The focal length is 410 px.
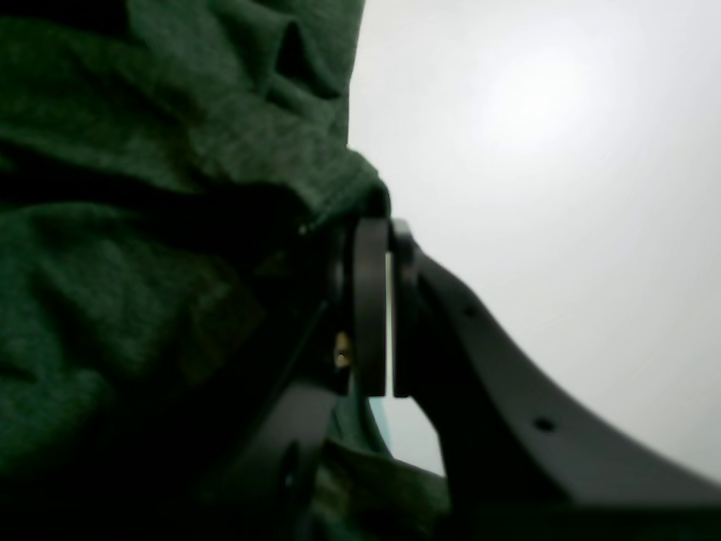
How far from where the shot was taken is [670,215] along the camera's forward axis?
6.92 inches

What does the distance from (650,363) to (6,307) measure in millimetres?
232

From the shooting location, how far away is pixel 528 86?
0.516ft

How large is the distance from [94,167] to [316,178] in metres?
0.05

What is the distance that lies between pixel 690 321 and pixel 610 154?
0.09 meters

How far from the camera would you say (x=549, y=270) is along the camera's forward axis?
0.17m

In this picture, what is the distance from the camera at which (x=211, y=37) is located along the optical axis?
0.12m

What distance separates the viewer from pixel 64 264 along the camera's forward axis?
106mm

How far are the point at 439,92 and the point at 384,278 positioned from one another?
0.09m

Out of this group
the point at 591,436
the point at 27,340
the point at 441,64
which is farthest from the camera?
the point at 441,64

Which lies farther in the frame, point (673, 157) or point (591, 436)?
point (673, 157)

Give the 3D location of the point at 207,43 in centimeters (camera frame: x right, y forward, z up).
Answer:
(-4.3, 11.8, 6.4)

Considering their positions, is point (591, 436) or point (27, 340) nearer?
point (591, 436)

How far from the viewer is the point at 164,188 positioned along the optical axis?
0.350 feet

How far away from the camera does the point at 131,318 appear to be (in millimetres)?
109

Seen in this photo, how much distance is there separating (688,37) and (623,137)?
5.5cm

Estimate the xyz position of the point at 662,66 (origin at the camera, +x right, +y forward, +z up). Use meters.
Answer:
(0.130, 0.169, 0.088)

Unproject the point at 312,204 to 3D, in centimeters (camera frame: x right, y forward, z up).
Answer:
(-1.2, 10.3, 1.6)

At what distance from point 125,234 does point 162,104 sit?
3.4 cm

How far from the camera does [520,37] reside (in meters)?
0.15

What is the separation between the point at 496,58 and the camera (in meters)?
0.15

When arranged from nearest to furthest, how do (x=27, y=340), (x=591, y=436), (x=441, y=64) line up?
(x=591, y=436)
(x=27, y=340)
(x=441, y=64)

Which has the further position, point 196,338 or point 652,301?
point 652,301
